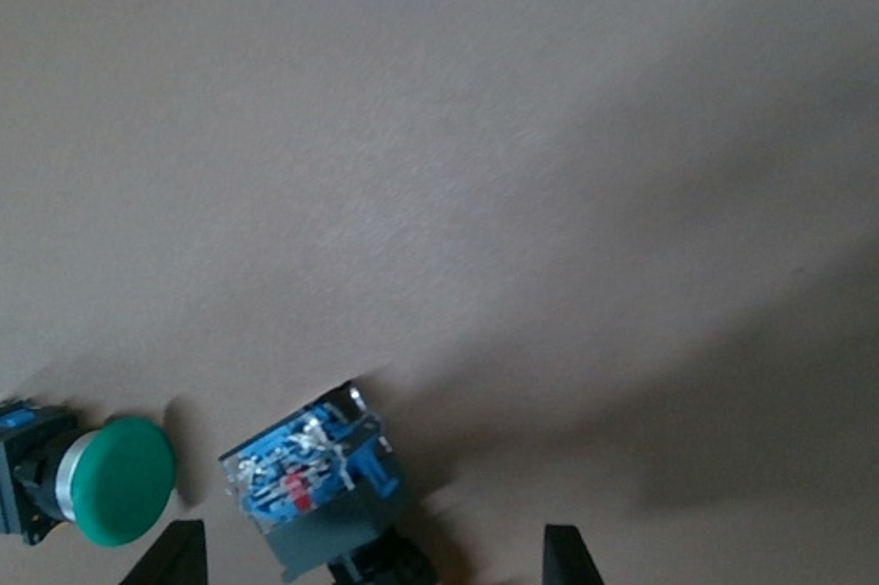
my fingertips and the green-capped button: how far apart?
The separation between the fingertips and the green-capped button measures 0.090 m.
